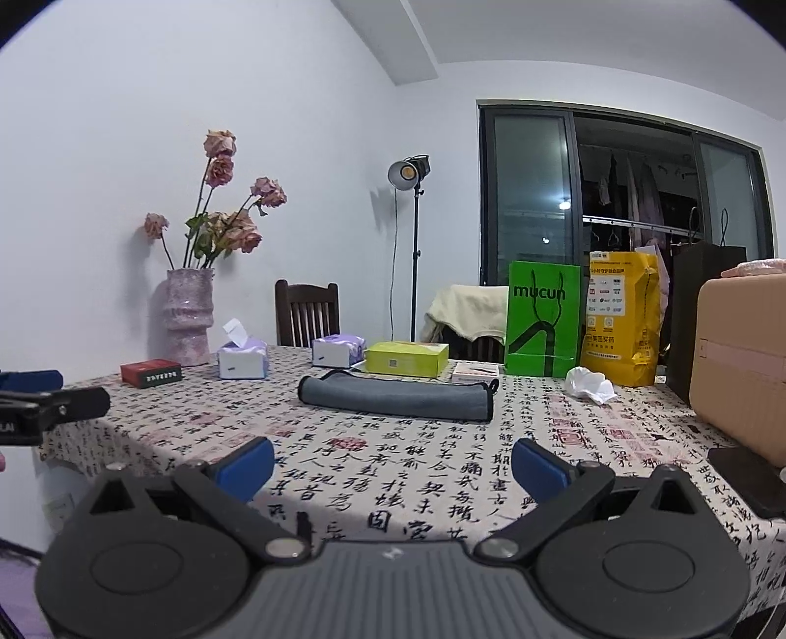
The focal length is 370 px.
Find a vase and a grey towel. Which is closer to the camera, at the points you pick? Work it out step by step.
Vase: pixel (189, 287), depth ≈ 75.0 cm
Grey towel: pixel (345, 391), depth ≈ 52.5 cm
Comparison: 52.5 < 75.0
Closer: grey towel
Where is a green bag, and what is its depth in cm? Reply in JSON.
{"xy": [544, 294], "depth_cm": 77.8}
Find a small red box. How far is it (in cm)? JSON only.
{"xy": [148, 373], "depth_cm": 57.3}
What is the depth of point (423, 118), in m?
2.142
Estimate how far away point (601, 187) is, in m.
2.788
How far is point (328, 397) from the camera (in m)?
0.526
